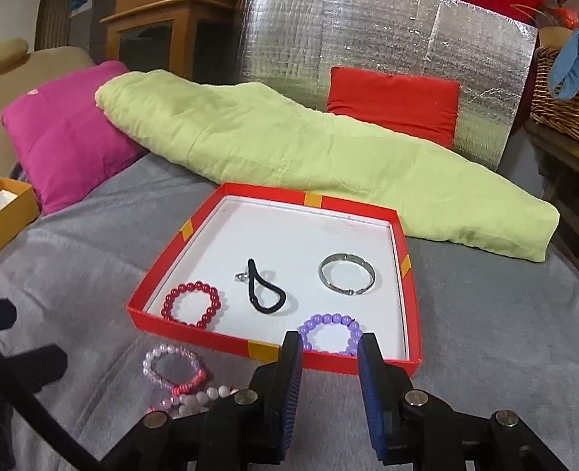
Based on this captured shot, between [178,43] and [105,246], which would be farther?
[178,43]

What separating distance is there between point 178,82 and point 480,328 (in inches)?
26.96

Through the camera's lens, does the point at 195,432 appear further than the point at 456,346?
No

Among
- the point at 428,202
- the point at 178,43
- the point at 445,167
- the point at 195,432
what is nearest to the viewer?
the point at 195,432

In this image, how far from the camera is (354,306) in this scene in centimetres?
29.4

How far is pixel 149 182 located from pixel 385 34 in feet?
2.687

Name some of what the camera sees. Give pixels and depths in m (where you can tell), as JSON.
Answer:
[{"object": "green folded blanket", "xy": [322, 161], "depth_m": 0.456}, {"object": "red bead bracelet", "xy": [193, 303]}, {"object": "silver bangle", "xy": [348, 280]}, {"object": "red box lid", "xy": [273, 353]}, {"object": "ring", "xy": [266, 291]}, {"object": "white bead bracelet", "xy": [205, 399]}]

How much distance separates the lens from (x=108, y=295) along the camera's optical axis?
11.29 inches

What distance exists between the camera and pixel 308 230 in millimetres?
408

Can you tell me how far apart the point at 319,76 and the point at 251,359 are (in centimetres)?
95.4

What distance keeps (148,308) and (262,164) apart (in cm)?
27.4

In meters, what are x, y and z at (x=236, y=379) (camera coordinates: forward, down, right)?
(0.223, 0.116, -0.046)

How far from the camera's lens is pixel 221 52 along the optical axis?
0.957 meters

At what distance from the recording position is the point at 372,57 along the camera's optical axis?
834 mm

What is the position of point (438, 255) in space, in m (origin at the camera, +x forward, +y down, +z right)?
(0.395, 0.026, 0.213)

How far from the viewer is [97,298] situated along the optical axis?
11.09 inches

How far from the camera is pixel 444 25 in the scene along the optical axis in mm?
682

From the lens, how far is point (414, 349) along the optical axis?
0.234m
